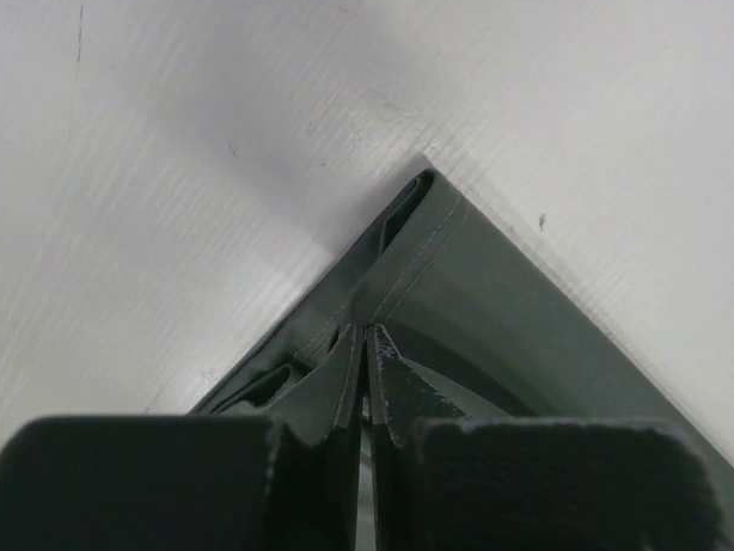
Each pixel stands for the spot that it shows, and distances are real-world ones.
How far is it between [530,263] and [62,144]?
0.189 metres

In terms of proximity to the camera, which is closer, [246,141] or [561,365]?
[246,141]

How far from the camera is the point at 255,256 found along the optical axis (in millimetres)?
190

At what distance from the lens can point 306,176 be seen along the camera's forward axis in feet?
0.584

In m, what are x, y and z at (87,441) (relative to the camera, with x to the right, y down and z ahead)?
(-0.020, 0.012, 0.032)

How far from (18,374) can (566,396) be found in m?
0.257

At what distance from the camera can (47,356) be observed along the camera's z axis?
0.200 meters

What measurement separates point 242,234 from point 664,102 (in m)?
0.174

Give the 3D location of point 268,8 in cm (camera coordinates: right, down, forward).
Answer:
(-3.3, -8.7, 15.3)

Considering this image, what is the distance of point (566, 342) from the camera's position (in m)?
0.224

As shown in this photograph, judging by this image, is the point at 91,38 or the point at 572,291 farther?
the point at 572,291

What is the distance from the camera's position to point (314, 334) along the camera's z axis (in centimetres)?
20.4

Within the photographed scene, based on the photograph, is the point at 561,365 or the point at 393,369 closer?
the point at 393,369

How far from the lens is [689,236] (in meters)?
0.210

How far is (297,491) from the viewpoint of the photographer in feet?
0.136

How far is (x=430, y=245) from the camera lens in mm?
193

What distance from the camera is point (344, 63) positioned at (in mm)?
163

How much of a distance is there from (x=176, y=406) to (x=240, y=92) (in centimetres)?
14.5

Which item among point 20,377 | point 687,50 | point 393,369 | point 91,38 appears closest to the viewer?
point 393,369

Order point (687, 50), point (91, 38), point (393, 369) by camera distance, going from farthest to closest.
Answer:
point (687, 50)
point (91, 38)
point (393, 369)

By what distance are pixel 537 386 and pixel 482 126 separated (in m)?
0.130

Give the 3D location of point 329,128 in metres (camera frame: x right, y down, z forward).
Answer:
(-0.014, -0.054, 0.172)

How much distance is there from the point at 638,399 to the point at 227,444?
10.59 inches
